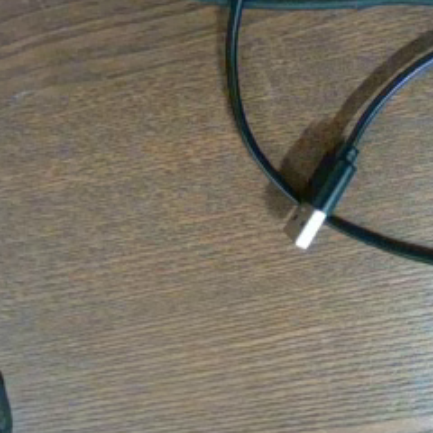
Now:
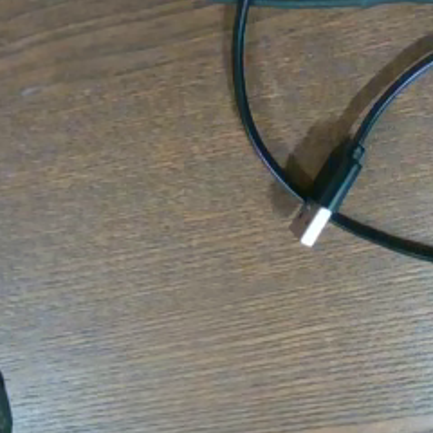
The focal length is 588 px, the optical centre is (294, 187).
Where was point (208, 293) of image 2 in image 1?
[203, 295]
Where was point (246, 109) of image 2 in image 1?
[240, 111]
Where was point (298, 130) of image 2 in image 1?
[292, 132]
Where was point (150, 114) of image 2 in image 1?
[144, 117]
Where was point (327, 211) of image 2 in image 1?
[321, 214]
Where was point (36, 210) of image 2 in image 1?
[31, 213]
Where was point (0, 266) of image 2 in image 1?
out of view
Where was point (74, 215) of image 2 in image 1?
[69, 218]
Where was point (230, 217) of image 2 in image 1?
[224, 219]
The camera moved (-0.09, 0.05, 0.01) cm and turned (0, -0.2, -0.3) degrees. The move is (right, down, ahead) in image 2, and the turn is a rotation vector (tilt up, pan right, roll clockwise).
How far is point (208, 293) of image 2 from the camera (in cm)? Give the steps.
In image 1: (203, 295)
Lens distortion: small
Without the rotation = (203, 295) rotated by (0, 0.2, 0.3) degrees = (205, 294)
Disparity in x = 205 - 208 = -3 px, too small to triangulate
Estimated depth ≈ 20.4 cm
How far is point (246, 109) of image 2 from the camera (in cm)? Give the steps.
In image 1: (240, 111)
Lens distortion: small
Without the rotation = (240, 111) rotated by (0, 0.2, 0.3) degrees = (242, 111)
Disparity in x = 242 - 246 = -4 px, too small to triangulate
Estimated depth ≈ 18.8 cm
